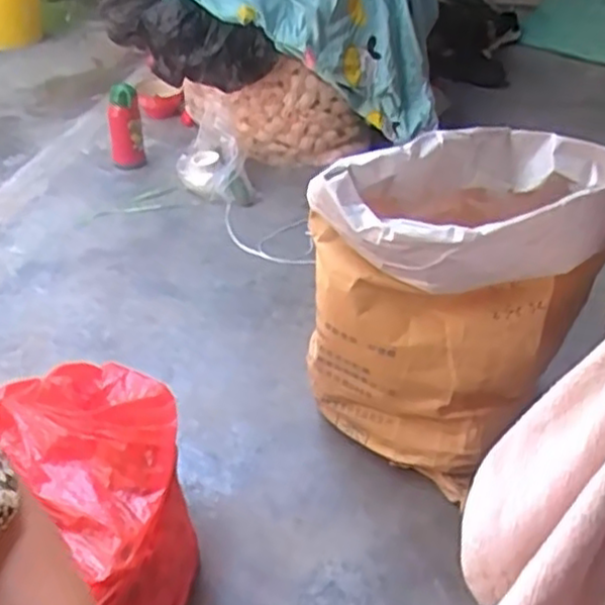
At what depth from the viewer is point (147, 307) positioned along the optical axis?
4.284ft

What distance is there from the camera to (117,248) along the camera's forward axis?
4.685 feet

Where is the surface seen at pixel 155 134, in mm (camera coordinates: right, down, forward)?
(-369, -420, 1766)

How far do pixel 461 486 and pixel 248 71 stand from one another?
37.30 inches

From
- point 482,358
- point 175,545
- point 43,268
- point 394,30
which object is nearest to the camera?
point 175,545

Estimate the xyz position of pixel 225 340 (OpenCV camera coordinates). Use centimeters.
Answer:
(-13.5, 6.7, 125.7)

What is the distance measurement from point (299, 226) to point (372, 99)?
339 mm

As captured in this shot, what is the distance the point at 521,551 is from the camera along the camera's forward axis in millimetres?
733

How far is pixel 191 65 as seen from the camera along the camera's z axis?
4.873ft

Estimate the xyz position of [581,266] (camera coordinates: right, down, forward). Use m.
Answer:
(0.338, -0.045, 0.896)

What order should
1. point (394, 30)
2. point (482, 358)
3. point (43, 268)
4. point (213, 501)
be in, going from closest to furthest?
point (482, 358), point (213, 501), point (43, 268), point (394, 30)

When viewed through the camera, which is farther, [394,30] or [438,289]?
[394,30]

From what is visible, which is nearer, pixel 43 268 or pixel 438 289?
pixel 438 289

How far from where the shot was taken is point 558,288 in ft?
2.950

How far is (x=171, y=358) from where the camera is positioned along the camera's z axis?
1207 mm

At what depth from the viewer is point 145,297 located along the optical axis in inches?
52.41

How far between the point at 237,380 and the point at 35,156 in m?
0.943

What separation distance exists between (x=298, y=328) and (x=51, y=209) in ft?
2.091

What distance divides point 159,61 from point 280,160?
0.358 metres

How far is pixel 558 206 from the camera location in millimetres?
831

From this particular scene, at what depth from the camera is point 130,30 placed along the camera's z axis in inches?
61.14

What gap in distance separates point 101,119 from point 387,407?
1255 mm

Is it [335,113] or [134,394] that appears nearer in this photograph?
[134,394]
